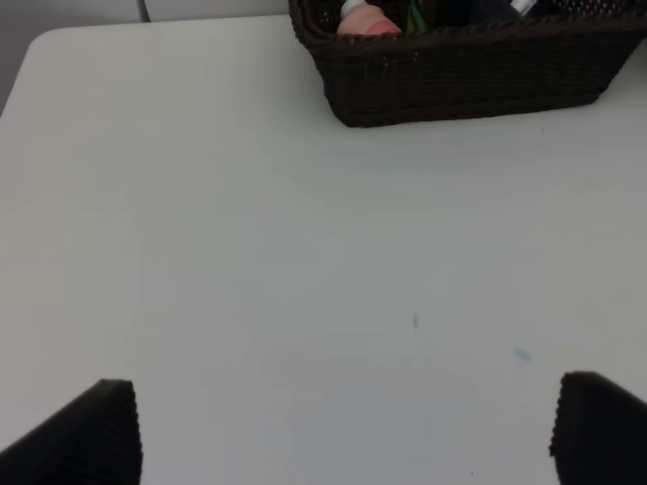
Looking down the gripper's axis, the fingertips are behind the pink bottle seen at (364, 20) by 0.416 metres.
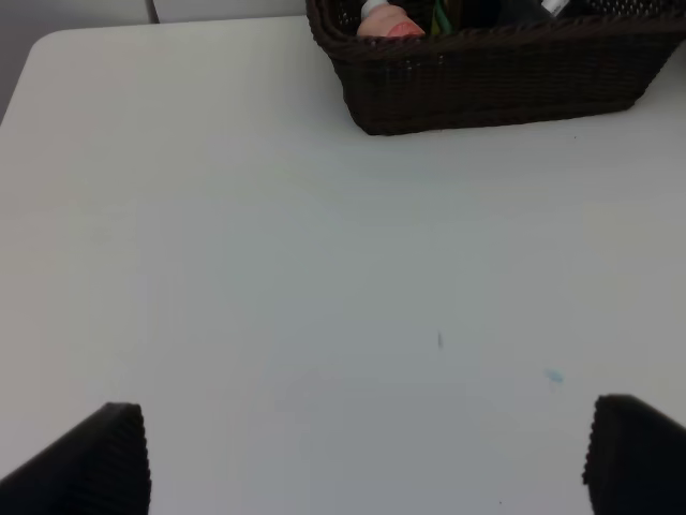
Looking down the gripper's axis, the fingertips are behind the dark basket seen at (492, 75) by 0.374 metres.
